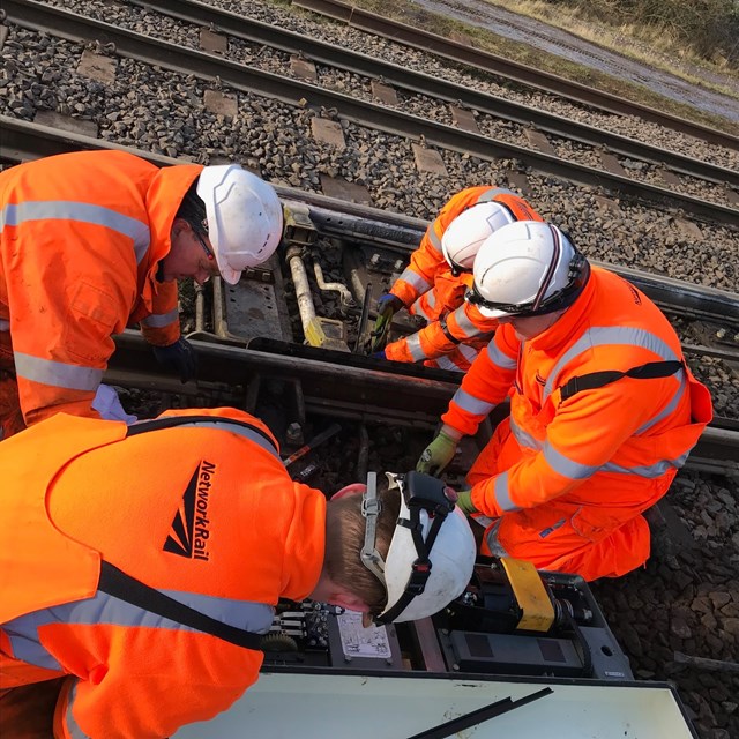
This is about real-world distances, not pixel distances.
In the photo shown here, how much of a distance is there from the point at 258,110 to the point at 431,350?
382 cm

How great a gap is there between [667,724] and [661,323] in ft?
5.95

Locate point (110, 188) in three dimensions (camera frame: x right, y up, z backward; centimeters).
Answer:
(-111, 77, -276)

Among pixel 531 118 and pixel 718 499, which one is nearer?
pixel 718 499

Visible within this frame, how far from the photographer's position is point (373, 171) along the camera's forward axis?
22.7 ft

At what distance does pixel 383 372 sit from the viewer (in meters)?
4.40

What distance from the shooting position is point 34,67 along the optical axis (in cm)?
615

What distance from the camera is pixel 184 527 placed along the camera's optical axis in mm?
1710

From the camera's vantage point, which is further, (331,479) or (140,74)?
(140,74)

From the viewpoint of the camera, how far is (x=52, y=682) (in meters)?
2.24

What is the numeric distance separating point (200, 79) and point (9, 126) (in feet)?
8.56

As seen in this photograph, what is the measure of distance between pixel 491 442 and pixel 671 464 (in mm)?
1152

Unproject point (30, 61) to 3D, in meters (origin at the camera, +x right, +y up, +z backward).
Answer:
(-3.25, 2.95, -6.20)

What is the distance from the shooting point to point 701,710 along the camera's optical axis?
12.2 feet

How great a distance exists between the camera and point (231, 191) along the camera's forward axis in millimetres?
2912

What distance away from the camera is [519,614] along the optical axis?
2844 mm

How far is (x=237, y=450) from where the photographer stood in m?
1.91

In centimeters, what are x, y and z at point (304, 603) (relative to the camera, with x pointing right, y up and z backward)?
(-28, -101, -278)

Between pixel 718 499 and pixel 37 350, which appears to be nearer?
pixel 37 350

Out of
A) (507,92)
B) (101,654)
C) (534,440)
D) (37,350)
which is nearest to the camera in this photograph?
(101,654)

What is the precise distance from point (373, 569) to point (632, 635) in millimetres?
2804

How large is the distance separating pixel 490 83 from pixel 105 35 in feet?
19.8

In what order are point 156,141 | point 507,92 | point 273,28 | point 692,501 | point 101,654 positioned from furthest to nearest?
1. point 507,92
2. point 273,28
3. point 156,141
4. point 692,501
5. point 101,654
